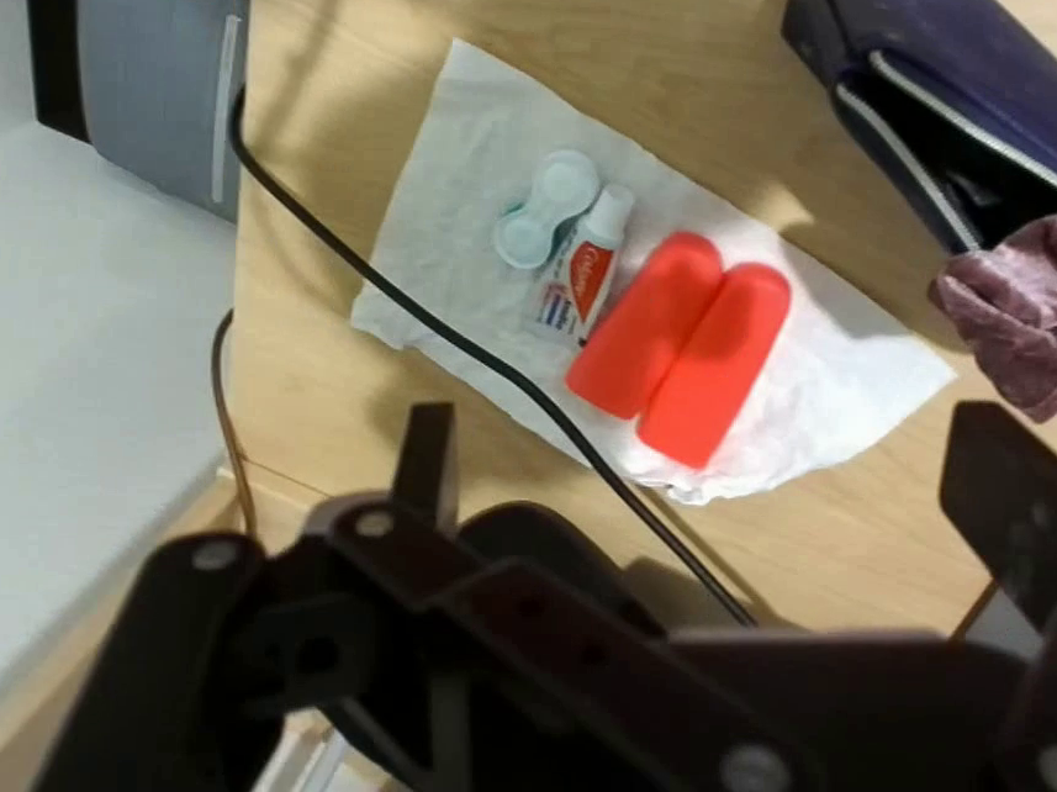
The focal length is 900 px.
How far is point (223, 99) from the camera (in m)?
1.133
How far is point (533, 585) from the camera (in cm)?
9.7
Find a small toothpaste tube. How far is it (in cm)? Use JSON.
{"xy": [572, 284], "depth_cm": 45.3}
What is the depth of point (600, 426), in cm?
49.7
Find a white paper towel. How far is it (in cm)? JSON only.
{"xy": [852, 370], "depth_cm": 43.8}
